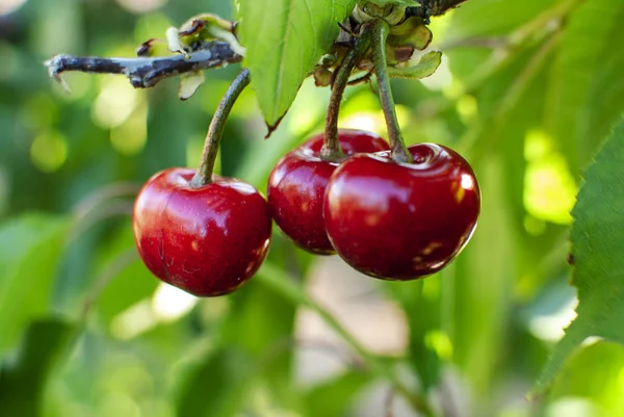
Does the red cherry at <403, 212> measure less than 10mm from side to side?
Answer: No.
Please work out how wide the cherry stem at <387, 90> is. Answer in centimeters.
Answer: About 0.2cm.
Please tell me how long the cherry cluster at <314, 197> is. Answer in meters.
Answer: About 0.058m.
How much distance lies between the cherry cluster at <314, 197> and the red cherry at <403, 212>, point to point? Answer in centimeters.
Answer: About 2.6cm.
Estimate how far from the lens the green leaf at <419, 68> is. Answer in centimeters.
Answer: About 20.0cm.
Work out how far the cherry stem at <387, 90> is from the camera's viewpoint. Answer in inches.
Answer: About 7.2in.
